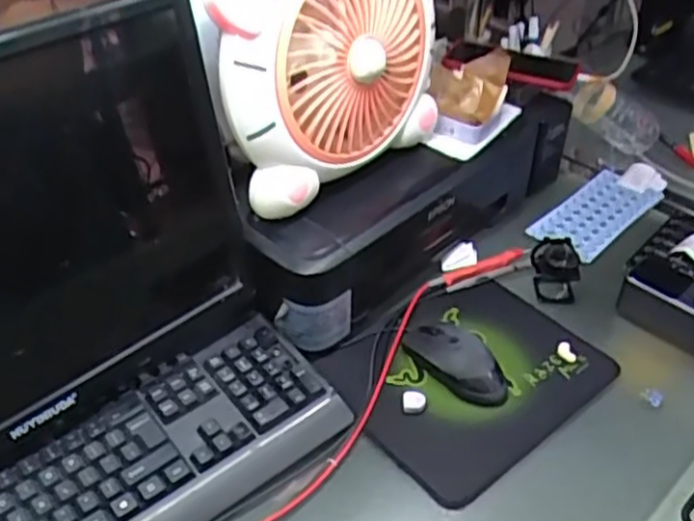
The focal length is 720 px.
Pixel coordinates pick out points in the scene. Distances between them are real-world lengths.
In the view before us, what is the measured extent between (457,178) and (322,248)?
0.644 ft

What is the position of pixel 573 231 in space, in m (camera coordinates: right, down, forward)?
(0.285, -0.037, 0.902)

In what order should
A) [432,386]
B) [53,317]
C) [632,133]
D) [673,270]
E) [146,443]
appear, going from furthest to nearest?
[53,317]
[632,133]
[673,270]
[432,386]
[146,443]

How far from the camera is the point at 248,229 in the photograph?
673mm

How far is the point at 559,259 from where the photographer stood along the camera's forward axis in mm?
808

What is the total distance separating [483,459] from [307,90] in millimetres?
362

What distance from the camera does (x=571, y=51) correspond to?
1.28m

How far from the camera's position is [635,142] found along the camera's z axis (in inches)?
40.75

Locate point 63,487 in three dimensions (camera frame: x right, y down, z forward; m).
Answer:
(-0.226, 0.180, 0.571)

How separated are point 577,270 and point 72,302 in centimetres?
84.2

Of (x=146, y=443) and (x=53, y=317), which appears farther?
(x=53, y=317)

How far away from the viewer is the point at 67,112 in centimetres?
101.6

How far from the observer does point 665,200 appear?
37.81 inches

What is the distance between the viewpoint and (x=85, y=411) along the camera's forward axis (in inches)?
24.57

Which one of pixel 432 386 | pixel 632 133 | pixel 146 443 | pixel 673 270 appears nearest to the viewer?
pixel 146 443

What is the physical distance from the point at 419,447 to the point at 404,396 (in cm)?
5.1

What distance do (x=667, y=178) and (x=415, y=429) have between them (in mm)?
580

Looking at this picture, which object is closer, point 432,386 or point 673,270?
point 432,386

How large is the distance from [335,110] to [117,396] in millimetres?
327

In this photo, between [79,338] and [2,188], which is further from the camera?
[79,338]

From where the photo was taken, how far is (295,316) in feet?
2.26

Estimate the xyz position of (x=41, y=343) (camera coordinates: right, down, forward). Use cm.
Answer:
(-55.7, 15.2, 131.1)

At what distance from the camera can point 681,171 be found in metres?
1.02
